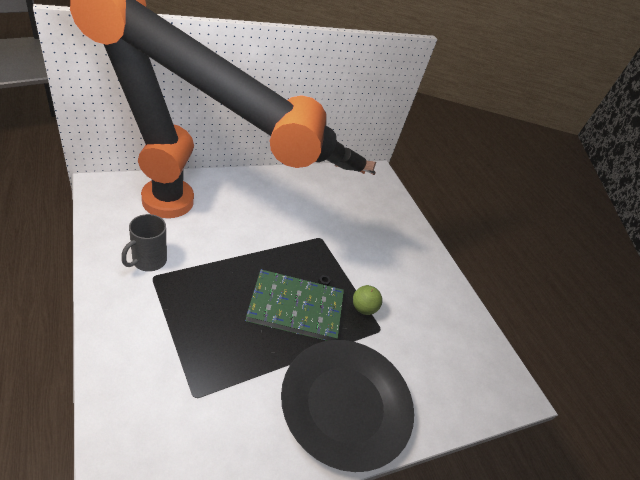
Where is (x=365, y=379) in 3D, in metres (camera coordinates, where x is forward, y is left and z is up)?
(0.972, -0.095, -0.292)

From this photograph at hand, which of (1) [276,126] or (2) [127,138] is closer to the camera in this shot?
(1) [276,126]

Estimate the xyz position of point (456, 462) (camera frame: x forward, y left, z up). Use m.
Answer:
(1.790, -0.526, -0.857)

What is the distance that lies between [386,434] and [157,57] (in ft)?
2.747

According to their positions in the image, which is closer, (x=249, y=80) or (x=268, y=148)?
(x=249, y=80)

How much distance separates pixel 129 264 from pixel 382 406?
2.010ft

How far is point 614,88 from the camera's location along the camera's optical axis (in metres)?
3.687

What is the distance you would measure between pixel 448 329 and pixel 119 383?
729 millimetres

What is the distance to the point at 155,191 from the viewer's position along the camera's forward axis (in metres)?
1.150

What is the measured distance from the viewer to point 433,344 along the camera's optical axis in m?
1.078

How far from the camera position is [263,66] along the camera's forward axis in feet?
3.838

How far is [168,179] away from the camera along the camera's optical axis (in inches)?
42.92

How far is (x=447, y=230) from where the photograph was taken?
2.757 m

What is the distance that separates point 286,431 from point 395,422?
21.6 centimetres

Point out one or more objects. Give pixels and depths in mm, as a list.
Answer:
- book (296,306): 1043 mm
- plate (347,406): 922 mm

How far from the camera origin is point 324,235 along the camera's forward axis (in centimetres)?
125.2

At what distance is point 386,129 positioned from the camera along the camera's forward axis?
1.464m
